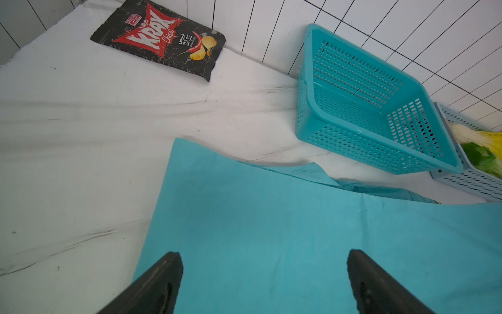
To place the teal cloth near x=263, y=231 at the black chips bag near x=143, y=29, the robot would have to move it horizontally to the left in the image.
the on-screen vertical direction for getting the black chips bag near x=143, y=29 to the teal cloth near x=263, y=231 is down
